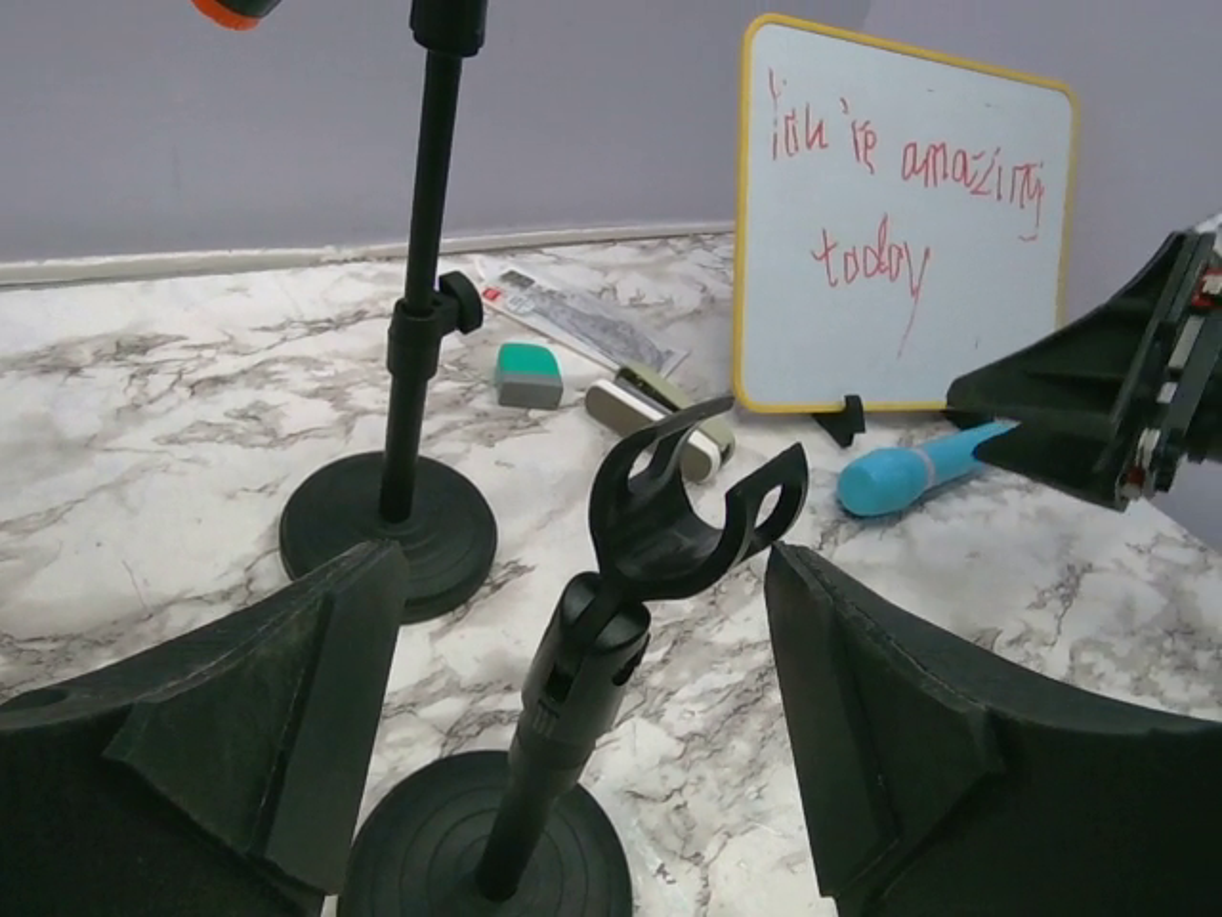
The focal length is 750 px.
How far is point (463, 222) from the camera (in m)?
0.685
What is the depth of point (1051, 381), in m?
0.359
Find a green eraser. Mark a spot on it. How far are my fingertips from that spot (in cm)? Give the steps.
Where the fingertips would meet: at (583, 563), depth ≈ 14.9 cm
Green eraser: at (527, 371), depth ≈ 51.9 cm
Forward = object depth - fingertip depth = 51.9 - 14.9 = 37.0 cm
Right of the fingertips ≈ -5.5 cm
Down from the fingertips ≈ -8.5 cm
Total distance = sqrt(forward^2 + right^2 + down^2) = sqrt(37.0^2 + (-5.5)^2 + (-8.5)^2) = 38.4 cm
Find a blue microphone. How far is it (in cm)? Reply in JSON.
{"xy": [881, 482], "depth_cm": 50.5}
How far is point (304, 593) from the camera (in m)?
0.110
